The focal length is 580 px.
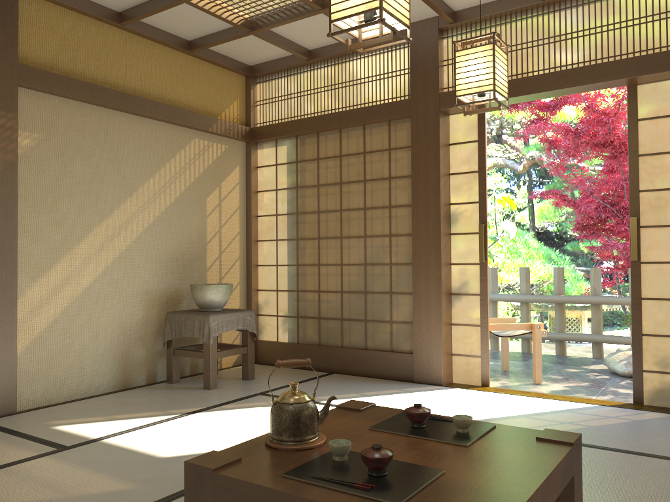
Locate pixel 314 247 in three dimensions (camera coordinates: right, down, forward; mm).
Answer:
(-195, -34, 5488)

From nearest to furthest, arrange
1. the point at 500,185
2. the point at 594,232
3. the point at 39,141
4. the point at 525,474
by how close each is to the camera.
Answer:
the point at 525,474 < the point at 39,141 < the point at 594,232 < the point at 500,185

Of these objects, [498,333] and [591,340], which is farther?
[591,340]

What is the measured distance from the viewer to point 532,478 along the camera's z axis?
5.62 feet

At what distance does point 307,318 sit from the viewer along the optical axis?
5523 mm

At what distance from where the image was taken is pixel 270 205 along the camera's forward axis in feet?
19.0

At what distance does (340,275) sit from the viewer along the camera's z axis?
5.32 m

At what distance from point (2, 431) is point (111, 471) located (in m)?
1.13

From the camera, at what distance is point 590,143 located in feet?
21.5

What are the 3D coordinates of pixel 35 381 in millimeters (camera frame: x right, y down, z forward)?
(-2097, 912, 4056)

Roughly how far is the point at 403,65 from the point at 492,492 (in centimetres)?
407

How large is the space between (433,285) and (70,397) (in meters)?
2.89

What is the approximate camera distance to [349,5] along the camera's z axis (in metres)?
2.07

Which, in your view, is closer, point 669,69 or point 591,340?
point 669,69

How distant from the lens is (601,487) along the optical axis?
252 cm

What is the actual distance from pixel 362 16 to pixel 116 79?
3040mm

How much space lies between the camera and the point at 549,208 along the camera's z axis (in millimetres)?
10149

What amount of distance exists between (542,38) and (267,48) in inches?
95.8

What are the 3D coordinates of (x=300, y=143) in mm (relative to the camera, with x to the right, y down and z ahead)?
(-332, -1039, 5602)

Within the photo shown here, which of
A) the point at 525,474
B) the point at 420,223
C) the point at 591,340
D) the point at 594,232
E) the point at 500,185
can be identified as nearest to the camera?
the point at 525,474

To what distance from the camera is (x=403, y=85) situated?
4982mm

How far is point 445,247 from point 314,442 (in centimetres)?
295

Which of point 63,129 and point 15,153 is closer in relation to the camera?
point 15,153
